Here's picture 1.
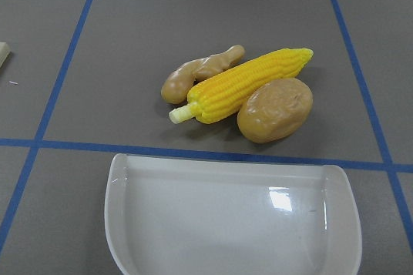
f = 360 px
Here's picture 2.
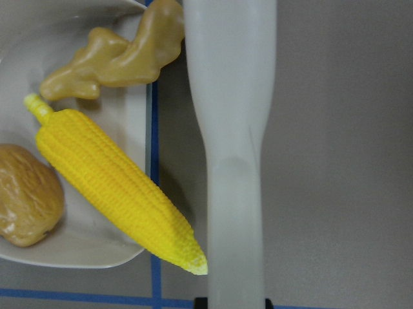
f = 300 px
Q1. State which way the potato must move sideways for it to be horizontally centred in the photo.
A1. right

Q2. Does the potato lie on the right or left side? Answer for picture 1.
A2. right

